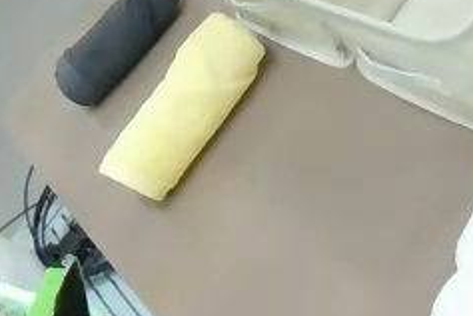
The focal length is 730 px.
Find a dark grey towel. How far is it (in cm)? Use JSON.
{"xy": [92, 67], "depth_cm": 96.2}
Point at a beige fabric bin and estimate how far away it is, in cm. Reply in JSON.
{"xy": [420, 7], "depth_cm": 72.6}
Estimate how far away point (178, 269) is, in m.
0.737
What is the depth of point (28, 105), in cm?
113.4
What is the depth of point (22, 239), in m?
1.168
